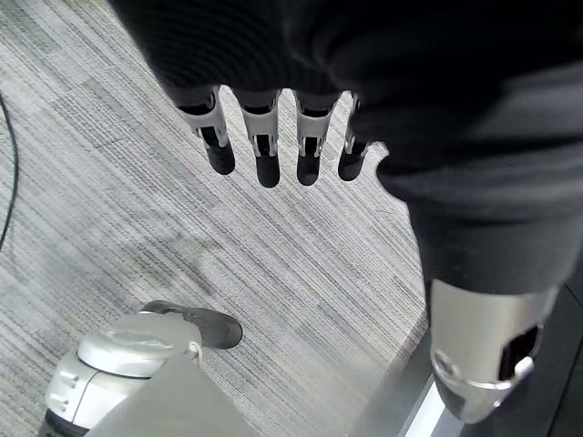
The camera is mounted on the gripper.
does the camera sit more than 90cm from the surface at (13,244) Nope
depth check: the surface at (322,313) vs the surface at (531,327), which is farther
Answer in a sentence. When the surface at (322,313) and the surface at (531,327) are compared by camera distance, the farther is the surface at (322,313).
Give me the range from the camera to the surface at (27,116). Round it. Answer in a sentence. In camera coordinates, the surface at (27,116) has a depth of 50cm.
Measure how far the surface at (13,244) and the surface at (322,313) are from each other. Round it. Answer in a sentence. The surface at (13,244) and the surface at (322,313) sit about 56cm from each other.
